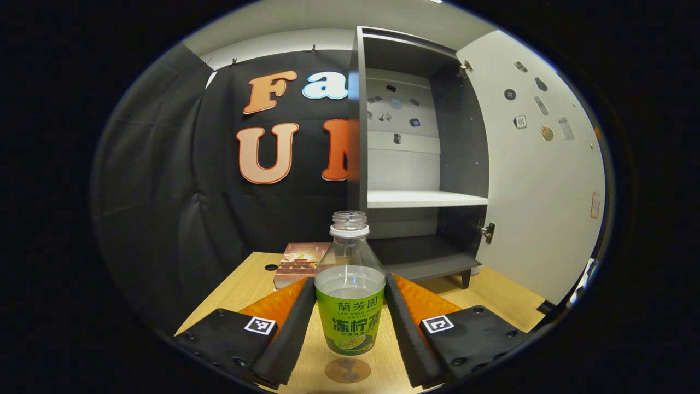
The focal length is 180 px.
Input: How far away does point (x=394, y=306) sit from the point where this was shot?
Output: approx. 3.7 inches
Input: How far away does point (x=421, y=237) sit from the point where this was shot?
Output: approx. 23.4 inches
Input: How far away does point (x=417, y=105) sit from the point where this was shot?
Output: approx. 22.4 inches
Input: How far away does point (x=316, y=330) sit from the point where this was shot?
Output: approx. 12.1 inches
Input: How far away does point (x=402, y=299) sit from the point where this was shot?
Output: approx. 3.8 inches
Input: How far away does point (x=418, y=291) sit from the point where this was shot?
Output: approx. 4.0 inches
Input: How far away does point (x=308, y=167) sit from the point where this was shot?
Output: approx. 29.1 inches
